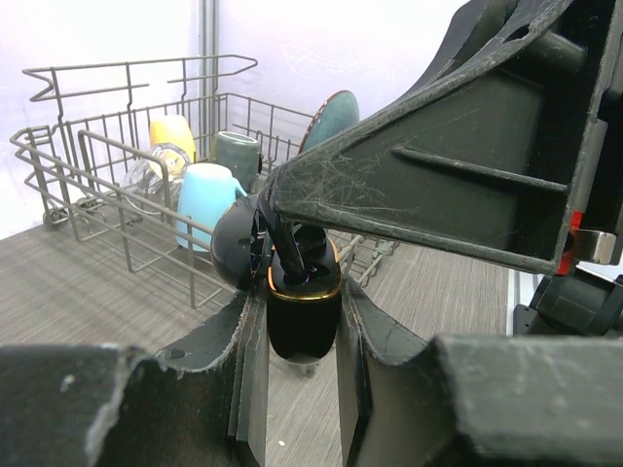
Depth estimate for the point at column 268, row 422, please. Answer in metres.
Roughly 0.366 metres

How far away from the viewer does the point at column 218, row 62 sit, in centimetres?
Roughly 84.8 centimetres

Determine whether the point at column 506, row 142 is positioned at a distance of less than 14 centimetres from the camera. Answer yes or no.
Yes

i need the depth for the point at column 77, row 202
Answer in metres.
Roughly 0.613 metres

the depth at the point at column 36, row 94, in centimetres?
Roughly 52.9 centimetres

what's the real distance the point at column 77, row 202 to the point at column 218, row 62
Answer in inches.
Roughly 17.4 inches

